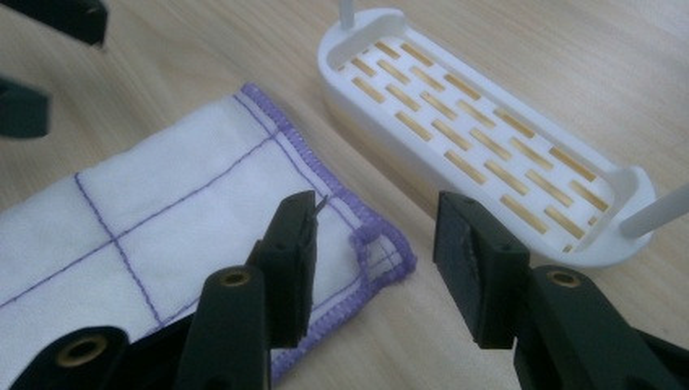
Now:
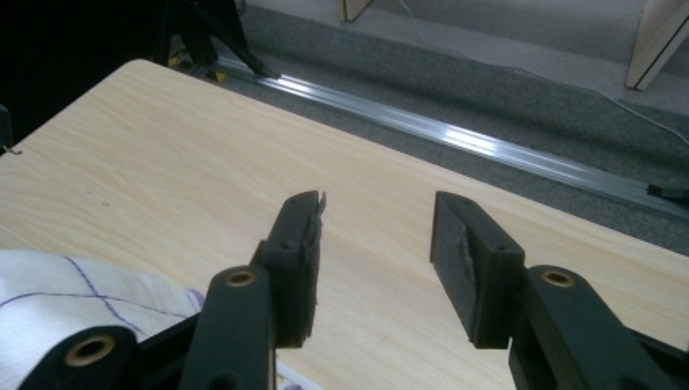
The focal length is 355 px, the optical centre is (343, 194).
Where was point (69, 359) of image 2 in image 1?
on the gripper
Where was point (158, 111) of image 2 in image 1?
out of view
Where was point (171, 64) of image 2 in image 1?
out of view
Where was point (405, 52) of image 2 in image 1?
out of view
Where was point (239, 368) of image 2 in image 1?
on the gripper
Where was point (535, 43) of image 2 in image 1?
out of view
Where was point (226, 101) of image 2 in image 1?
out of view
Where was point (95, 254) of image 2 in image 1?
out of view
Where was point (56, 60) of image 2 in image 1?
out of view
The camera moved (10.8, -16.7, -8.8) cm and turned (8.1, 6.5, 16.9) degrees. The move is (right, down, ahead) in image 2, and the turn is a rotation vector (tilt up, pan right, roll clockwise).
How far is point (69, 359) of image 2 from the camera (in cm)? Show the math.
Same point in image 1: it moves with the camera, so can't triangulate
Depth by eye ≈ 5.0 cm
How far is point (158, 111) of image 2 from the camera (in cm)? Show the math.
Same point in image 1: out of view, so can't triangulate
Depth by eye ≈ 46.3 cm
